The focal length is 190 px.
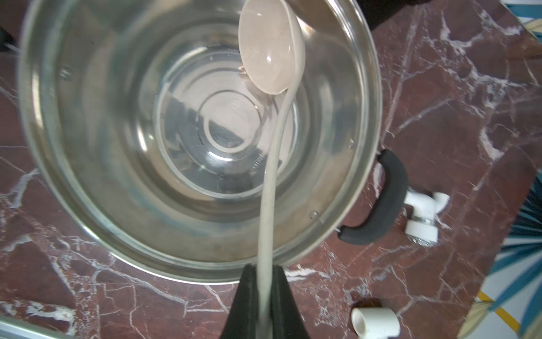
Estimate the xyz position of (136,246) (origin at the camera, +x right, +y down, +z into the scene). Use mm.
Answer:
(-102, 58, 149)

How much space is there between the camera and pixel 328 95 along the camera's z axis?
200mm

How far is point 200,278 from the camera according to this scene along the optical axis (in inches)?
5.87

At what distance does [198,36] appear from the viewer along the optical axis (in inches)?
8.68

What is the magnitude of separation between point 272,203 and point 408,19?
1.196 ft

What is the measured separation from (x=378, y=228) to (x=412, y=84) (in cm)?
25.4

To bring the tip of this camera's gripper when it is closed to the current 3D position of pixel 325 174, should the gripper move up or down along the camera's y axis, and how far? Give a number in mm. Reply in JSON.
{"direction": "up", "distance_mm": 43}

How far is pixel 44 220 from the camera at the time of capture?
23.4cm

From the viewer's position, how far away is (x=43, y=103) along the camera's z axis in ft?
0.42

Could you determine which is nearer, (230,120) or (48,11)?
(48,11)

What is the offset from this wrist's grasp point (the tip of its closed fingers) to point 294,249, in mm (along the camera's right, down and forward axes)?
(24, 17, 70)

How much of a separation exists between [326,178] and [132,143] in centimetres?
20.9

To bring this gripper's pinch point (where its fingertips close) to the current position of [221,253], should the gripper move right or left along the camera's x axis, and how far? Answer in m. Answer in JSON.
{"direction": "left", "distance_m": 0.042}

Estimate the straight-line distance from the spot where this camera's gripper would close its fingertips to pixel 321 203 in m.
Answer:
0.11

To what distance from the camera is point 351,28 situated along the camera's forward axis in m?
0.16

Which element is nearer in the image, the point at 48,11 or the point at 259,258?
the point at 259,258

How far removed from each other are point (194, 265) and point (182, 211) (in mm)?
70

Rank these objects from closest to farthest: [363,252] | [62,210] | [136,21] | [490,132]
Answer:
[136,21] → [62,210] → [363,252] → [490,132]

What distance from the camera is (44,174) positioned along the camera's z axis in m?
0.13

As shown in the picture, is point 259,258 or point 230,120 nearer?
point 259,258

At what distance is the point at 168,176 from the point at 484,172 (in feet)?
1.71

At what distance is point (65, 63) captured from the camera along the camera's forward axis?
0.458ft

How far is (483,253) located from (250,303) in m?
0.51

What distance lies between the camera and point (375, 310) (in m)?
0.30

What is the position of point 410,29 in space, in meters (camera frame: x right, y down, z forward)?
(0.222, -0.196, 0.291)

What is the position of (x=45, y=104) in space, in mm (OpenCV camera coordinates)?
(-151, -40, 130)

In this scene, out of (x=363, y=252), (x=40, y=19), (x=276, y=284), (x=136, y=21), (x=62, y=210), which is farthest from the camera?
(x=363, y=252)
